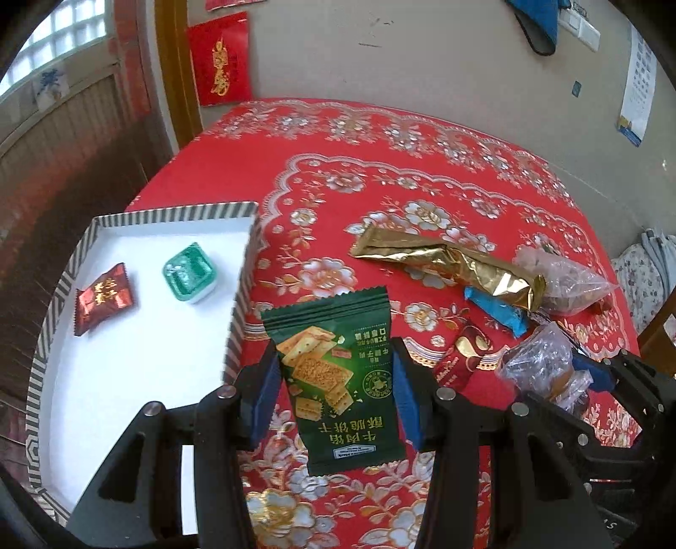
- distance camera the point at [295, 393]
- Around 4 inches
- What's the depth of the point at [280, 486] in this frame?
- Around 5 inches
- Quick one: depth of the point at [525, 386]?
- Around 4 inches
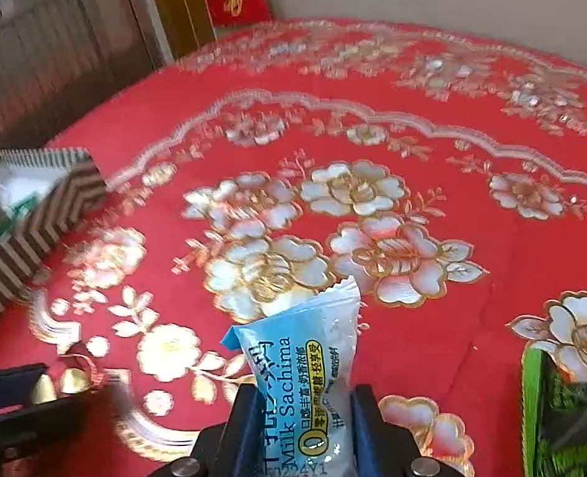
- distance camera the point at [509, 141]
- Around 9 inches
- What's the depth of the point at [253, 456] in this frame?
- Around 3 inches
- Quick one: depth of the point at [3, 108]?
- Around 19 inches
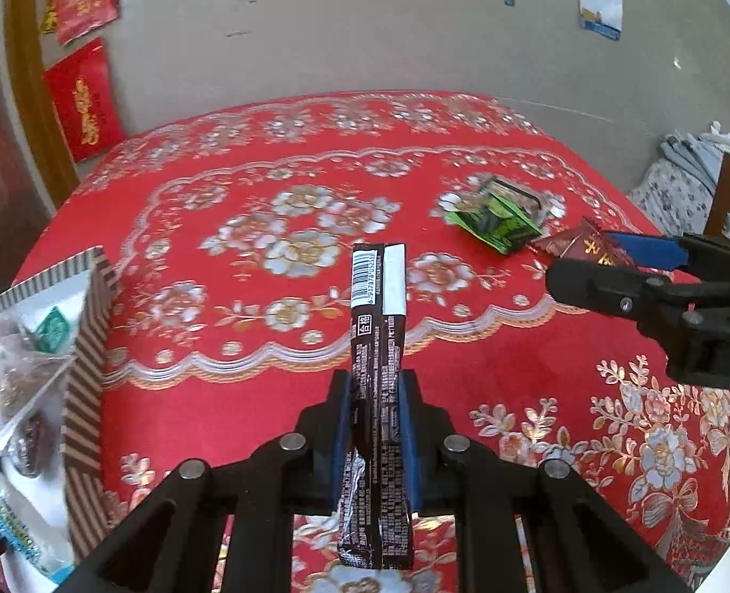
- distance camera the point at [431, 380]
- Around 7 inches
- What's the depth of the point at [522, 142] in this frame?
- Around 17 inches
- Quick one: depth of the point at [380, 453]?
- Around 4 inches
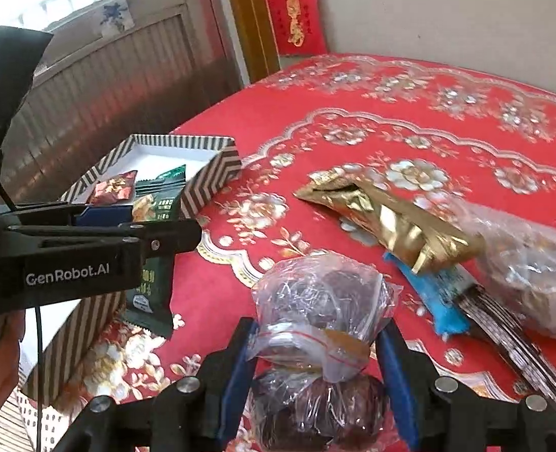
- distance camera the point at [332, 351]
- Around 4 inches
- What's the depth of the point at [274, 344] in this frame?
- Around 4 inches
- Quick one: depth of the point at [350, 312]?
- Around 4 inches
